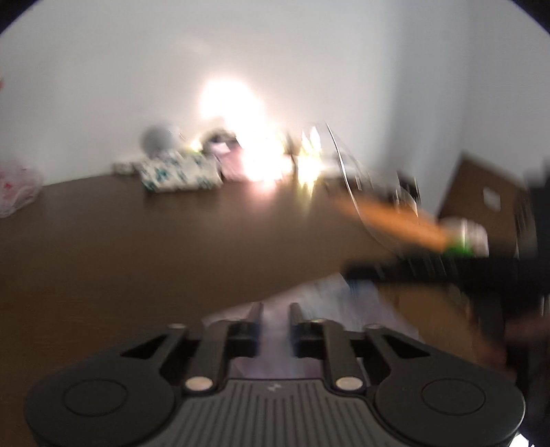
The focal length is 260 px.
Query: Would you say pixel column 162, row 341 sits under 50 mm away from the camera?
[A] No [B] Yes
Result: [A]
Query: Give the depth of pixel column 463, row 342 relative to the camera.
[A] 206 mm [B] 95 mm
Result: [A]
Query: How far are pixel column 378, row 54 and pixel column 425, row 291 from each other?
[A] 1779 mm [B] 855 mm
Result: [B]
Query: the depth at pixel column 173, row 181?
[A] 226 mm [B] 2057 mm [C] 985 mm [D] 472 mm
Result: [D]
